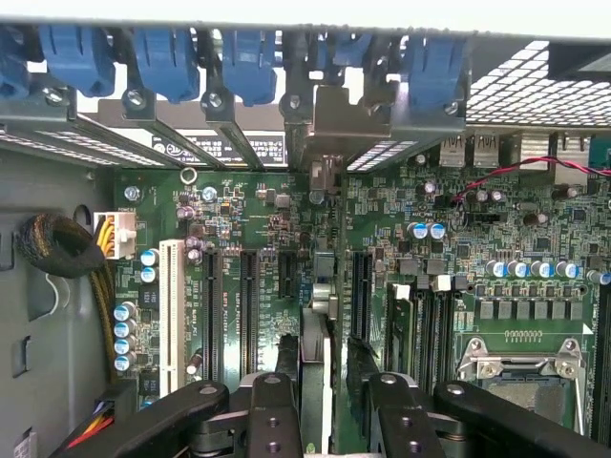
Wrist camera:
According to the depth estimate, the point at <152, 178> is 204 mm from the camera.
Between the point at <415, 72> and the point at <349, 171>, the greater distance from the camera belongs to the point at <349, 171>.
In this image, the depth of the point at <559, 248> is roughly 213 mm.
